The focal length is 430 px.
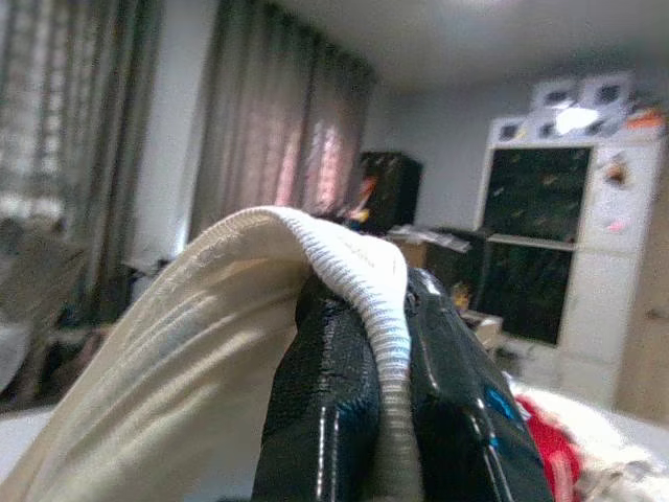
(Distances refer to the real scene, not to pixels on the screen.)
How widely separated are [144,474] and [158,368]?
24 millimetres

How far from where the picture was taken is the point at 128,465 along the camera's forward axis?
0.317 ft

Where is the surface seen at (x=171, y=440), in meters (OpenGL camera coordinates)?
(-0.037, -0.042, -0.097)

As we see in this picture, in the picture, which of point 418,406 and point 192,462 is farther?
point 192,462

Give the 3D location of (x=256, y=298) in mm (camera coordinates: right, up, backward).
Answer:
(-18, -10, -98)

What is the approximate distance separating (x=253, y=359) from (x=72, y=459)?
5.0 cm

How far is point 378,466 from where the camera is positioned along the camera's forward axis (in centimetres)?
6.1

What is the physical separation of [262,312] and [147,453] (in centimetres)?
4.1

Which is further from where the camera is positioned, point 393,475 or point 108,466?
point 108,466

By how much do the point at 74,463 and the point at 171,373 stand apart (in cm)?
3.3

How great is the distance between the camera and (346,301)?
7.1 centimetres

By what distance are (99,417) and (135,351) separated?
0.017 meters

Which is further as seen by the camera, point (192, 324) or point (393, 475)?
point (192, 324)

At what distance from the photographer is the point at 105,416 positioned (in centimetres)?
10.1

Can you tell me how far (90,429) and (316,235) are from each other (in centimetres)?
7.3

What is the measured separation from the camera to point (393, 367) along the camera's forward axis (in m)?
0.063

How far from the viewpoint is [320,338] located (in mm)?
64

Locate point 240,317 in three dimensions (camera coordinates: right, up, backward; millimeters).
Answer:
(-22, -14, -99)

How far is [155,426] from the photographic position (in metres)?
0.096

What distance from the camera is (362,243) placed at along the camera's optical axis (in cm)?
8.4

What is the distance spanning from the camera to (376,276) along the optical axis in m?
0.074
